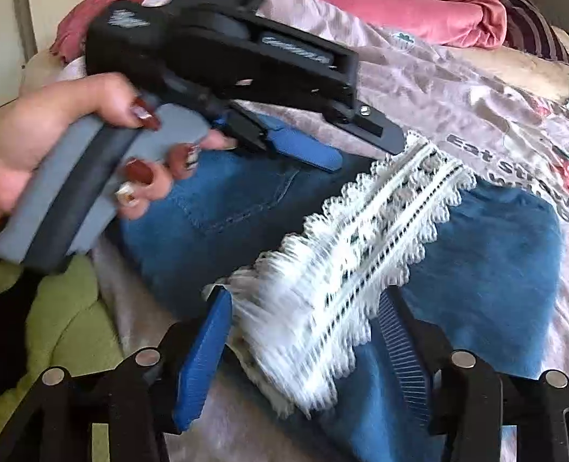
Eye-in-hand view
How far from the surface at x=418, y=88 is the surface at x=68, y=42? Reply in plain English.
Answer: Around 65 cm.
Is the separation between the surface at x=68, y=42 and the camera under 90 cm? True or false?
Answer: true
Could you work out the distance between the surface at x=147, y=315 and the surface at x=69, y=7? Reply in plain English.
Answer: I get 216 cm.
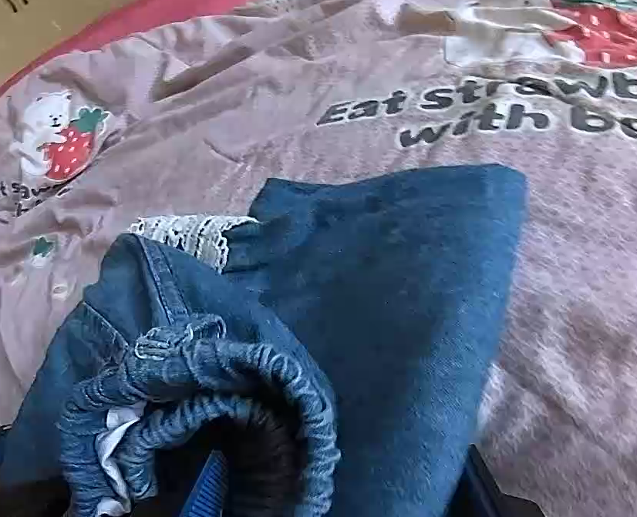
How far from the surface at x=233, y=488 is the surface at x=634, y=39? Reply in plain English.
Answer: Around 28 cm.
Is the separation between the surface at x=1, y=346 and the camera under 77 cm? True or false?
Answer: true
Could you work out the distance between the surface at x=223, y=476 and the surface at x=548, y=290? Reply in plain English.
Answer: I get 10 cm.
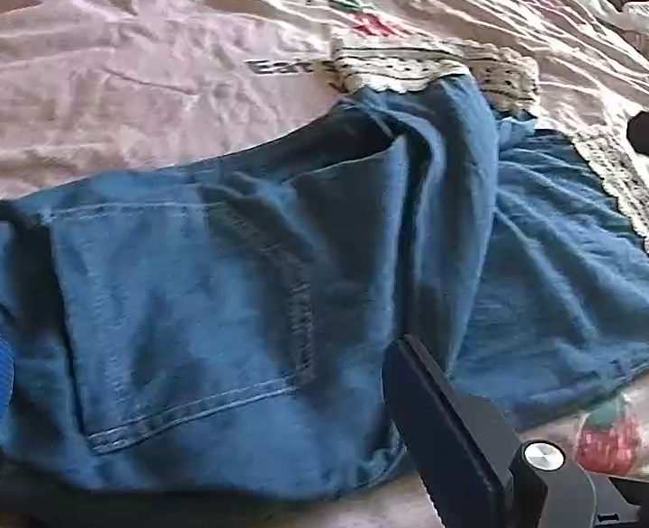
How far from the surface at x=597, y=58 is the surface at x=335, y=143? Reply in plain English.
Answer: Around 49 cm.
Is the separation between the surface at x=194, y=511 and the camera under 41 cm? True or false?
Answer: true
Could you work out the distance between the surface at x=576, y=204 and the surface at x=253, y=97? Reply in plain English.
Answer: I get 24 cm.
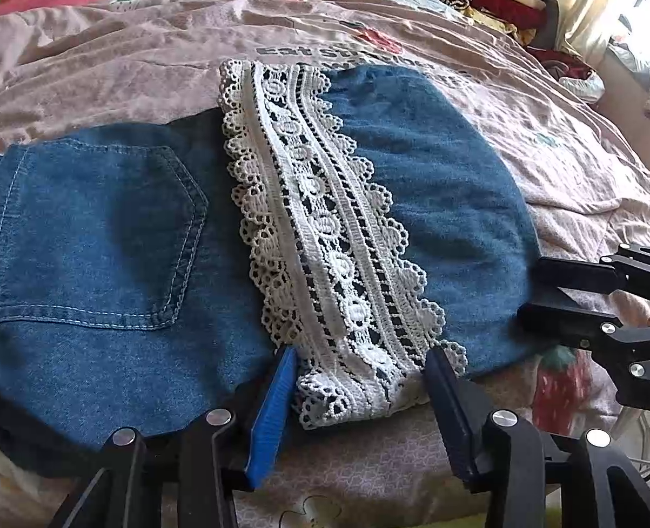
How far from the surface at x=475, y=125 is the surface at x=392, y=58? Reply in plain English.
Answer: Around 14 cm.
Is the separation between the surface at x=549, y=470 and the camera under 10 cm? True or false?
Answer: true
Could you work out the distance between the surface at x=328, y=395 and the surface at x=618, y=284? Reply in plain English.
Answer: I get 18 cm.
